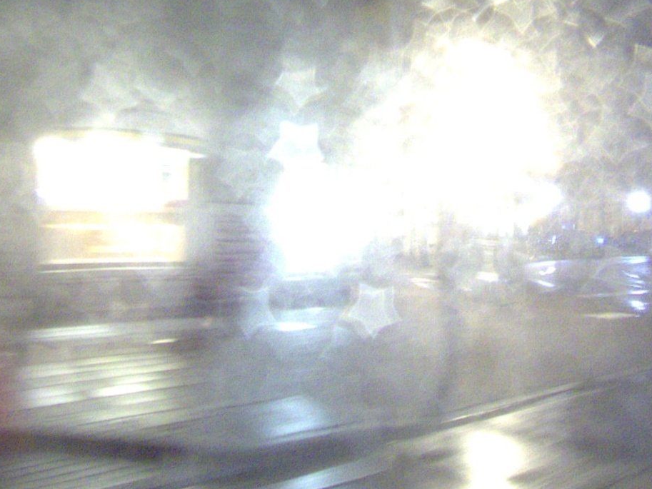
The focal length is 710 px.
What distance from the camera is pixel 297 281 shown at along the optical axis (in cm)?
1215

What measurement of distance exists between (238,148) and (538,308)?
19.6 ft

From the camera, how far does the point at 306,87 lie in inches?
484

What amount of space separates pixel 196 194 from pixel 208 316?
2.13m

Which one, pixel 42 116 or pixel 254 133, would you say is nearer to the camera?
pixel 42 116

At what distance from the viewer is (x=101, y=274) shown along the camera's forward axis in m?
10.0

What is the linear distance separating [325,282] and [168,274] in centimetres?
301

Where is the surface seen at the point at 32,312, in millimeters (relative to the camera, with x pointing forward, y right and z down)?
(9510, -4041, 902)

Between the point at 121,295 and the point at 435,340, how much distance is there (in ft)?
15.5

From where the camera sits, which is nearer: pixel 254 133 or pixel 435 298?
pixel 254 133

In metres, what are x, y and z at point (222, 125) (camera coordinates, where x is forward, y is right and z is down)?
(11.29, -1.68, -1.84)

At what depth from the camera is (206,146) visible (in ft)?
36.5

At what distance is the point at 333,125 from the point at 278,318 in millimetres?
4143

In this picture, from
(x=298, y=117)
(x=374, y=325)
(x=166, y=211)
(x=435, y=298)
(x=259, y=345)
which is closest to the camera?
(x=259, y=345)

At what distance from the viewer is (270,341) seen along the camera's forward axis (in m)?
8.42

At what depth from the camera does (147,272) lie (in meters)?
10.5

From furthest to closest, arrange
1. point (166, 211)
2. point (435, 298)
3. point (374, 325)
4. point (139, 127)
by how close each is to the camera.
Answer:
point (435, 298) → point (166, 211) → point (374, 325) → point (139, 127)

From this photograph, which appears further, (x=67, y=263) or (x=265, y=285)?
(x=265, y=285)

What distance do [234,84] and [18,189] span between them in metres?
3.82

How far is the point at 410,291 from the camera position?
14.8 m

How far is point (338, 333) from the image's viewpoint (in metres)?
9.09

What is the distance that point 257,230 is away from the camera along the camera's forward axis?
11709 millimetres

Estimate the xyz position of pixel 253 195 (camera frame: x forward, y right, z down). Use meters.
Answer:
(11.67, -1.21, -0.77)
